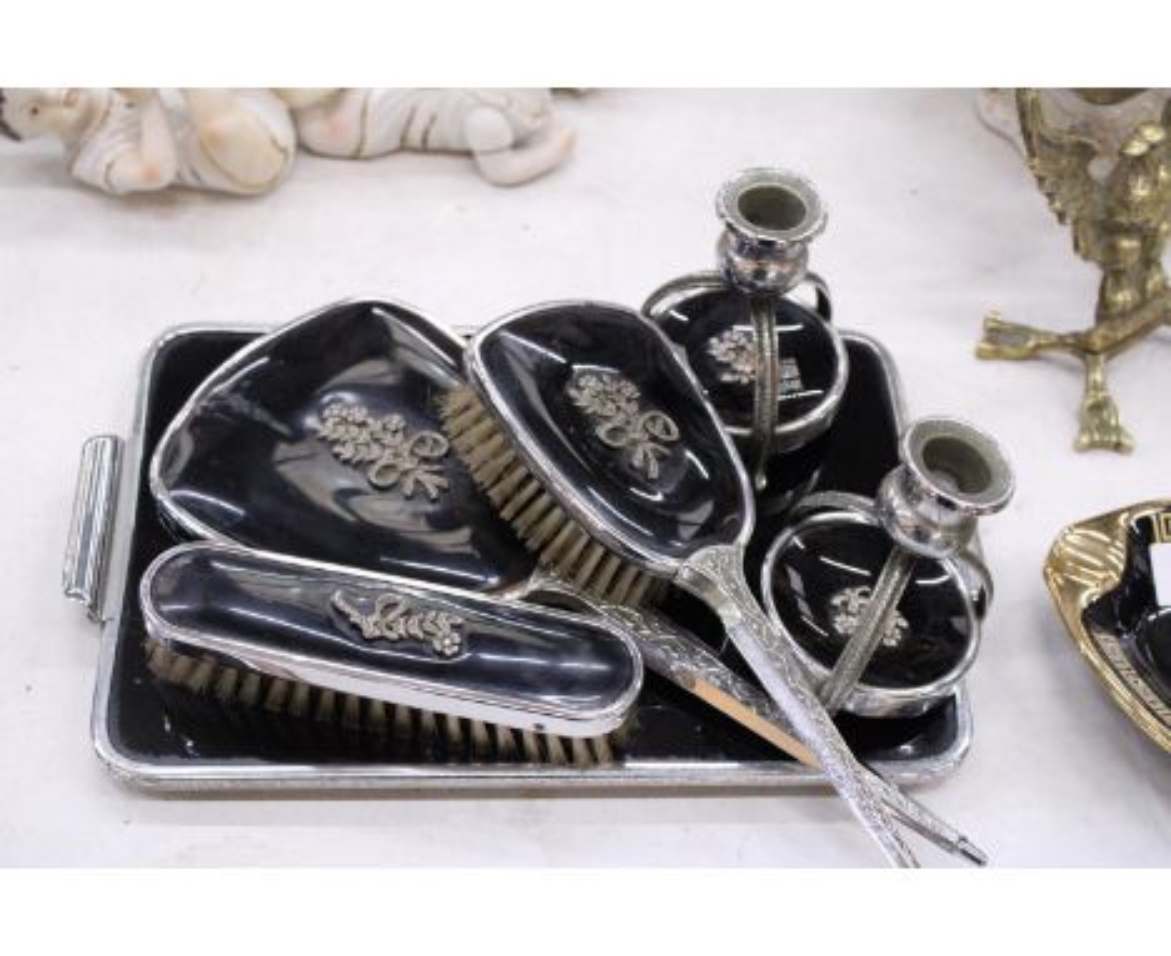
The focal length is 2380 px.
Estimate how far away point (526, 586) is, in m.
0.819
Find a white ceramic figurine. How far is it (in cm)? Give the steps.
Position in the image: (436, 126)
Edge pixels: (294, 113), (571, 138)
Apparent size = √((571 - 294)² + (138 - 113)²) = 278 px
Physical size ≈ 12.1 cm
Distance from the camera = focal length · physical size / apparent size = 2380 · 12.1 / 278 = 103.6 cm
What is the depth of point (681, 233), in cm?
103.9
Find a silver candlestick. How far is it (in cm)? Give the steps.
Position in the image: (769, 274)
Edge pixels: (759, 489), (771, 168)
Apparent size = √((771 - 759)² + (489 - 168)²) = 321 px
Physical size ≈ 11.2 cm
Distance from the camera = focal length · physical size / apparent size = 2380 · 11.2 / 321 = 83.0 cm
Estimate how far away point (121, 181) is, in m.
0.997
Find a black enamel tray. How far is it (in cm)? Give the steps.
Position in the image: (339, 764)
Edge pixels: (91, 606), (962, 696)
Apparent size = √((962 - 91)² + (696 - 606)²) = 876 px
Physical size ≈ 30.0 cm
Distance from the camera = focal length · physical size / apparent size = 2380 · 30.0 / 876 = 81.5 cm
